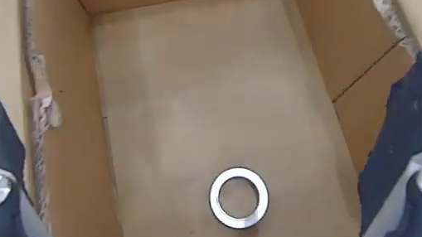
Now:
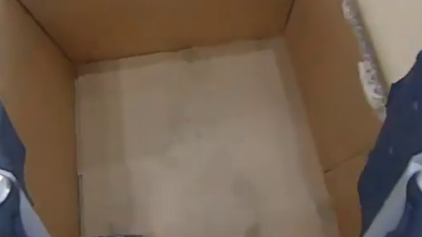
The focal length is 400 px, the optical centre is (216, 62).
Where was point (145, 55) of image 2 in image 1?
[157, 4]
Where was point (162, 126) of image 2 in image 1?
[178, 69]
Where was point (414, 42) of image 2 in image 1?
out of view
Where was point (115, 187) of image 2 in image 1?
[139, 127]
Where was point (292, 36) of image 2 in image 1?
out of view
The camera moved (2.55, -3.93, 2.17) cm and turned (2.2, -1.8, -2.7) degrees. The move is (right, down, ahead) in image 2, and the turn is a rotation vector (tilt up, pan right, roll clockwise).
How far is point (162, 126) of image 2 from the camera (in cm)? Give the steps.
Match in image 1: (178, 69)
Lens distortion: small
Corrected for the turn = (178, 69) rotated by (-2.2, 1.8, 2.7) degrees = (190, 83)
Disparity in y = 83 − 126 = -43 px
Pixels from centre = 83 − 62 = 21 px
Depth = (focal length × move down − pixels from centre × move ahead) / disparity = (400 × (-3.93) − 21 × 2.17) / (-43) = (-1572 − 45.57) / (-43) = -1617.57 / (-43) = 37.6 cm
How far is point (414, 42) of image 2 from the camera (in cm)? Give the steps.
Match in image 1: out of view, so can't triangulate
Depth by eye ≈ 22.0 cm
